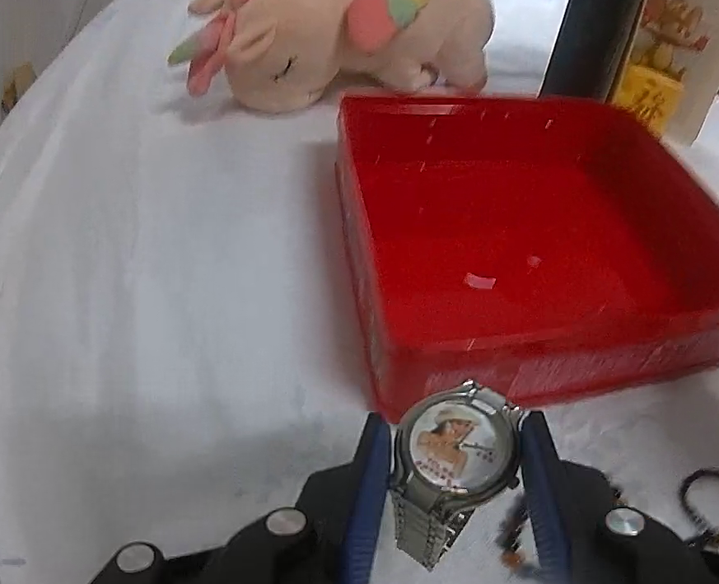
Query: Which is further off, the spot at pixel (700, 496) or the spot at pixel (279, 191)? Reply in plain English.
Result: I'd go with the spot at pixel (279, 191).
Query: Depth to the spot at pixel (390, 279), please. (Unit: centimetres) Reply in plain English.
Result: 31.8 centimeters, roughly.
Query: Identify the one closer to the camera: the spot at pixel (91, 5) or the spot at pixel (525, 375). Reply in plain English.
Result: The spot at pixel (525, 375), I think.
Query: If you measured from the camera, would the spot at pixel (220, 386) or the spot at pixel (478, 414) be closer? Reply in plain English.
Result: The spot at pixel (478, 414), by the look of it.
